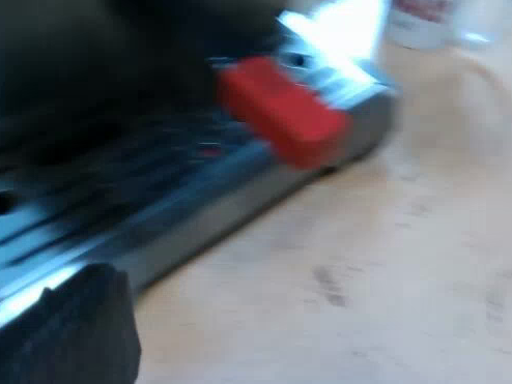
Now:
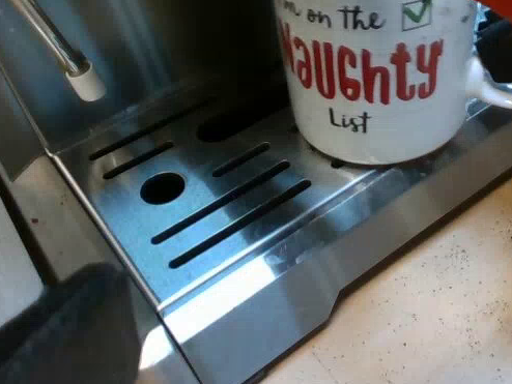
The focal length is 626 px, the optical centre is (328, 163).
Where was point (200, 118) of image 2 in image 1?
[35, 146]
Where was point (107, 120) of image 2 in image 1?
out of view
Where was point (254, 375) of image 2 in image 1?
hidden
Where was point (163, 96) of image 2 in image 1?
[2, 125]
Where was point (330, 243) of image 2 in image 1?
[138, 248]
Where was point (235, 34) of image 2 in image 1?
[69, 79]
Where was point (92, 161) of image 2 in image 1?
out of view
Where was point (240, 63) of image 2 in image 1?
[71, 101]
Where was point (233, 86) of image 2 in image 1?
[65, 120]
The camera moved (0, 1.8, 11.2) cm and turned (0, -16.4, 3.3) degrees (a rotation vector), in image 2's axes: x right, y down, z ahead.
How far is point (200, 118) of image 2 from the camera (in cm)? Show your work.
In image 1: (35, 146)
Lens distortion: small
Without the rotation = (35, 146) rotated by (0, 16.4, -3.3) degrees = (232, 158)
Parallax in y = 158 - 118 = 40 px
Pixels from centre = 158 - 163 = -5 px
Depth = (focal length * move down - pixels from centre * move ahead) / parallax = (626 * 1.8 - (-5) * 11.2) / 40 = (1126.8 - (-56)) / 40 = 1182.8 / 40 = 29.6 cm
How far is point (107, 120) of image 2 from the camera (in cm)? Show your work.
In image 1: out of view, so can't triangulate
Depth by eye ≈ 30.2 cm
